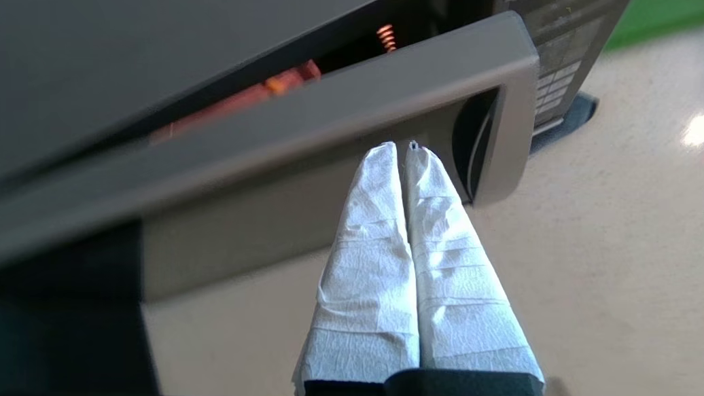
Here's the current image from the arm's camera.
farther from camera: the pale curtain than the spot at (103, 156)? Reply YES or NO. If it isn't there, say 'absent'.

absent

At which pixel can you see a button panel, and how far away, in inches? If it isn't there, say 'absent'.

(564, 40), 11.2 inches

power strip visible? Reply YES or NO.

NO

